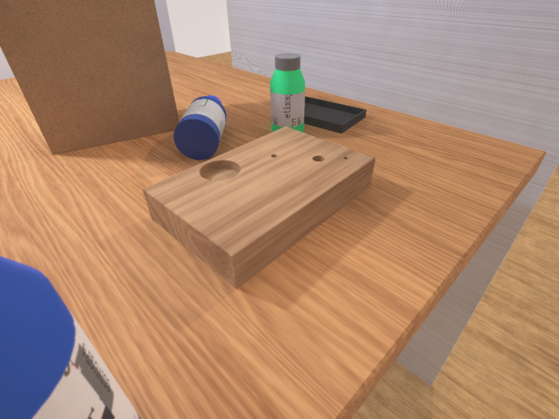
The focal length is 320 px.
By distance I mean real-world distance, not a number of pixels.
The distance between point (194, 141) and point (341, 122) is 20.8 cm.
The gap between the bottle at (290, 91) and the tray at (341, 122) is 1.4 cm.
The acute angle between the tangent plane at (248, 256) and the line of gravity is 0°.
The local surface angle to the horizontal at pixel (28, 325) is 63°.
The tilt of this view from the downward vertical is 53°.
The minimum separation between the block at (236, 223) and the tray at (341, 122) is 8.4 cm.
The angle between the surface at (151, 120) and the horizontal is 90°.
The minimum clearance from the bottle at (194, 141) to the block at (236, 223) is 4.1 cm.
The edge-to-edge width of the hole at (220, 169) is 3.6 cm.
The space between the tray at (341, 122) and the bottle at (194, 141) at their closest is 8.0 cm.
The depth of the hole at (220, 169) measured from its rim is 0.9 cm.
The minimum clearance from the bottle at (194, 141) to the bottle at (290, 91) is 5.7 cm.
